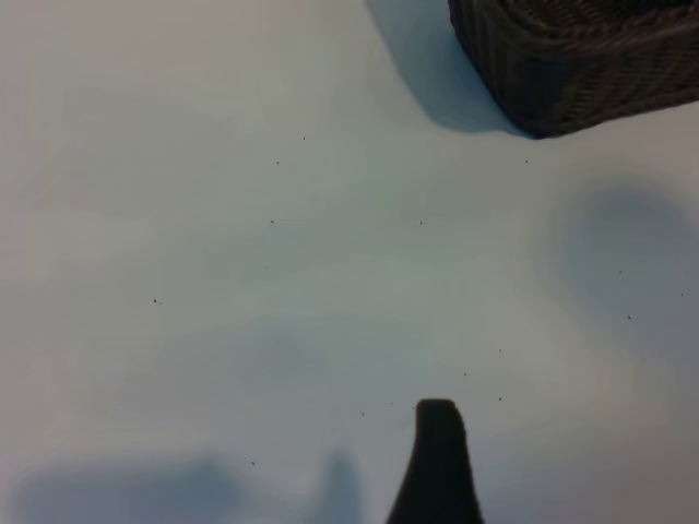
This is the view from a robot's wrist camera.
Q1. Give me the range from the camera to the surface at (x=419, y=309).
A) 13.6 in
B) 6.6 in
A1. A)

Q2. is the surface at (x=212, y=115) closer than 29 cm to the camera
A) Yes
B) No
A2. B)

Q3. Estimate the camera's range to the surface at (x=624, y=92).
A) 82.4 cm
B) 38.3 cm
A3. B)

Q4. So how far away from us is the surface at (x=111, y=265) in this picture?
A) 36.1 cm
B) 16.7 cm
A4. A)

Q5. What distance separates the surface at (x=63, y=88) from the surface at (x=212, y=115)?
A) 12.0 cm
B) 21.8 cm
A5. A)

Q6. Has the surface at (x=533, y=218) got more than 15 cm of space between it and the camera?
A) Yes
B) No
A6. A)

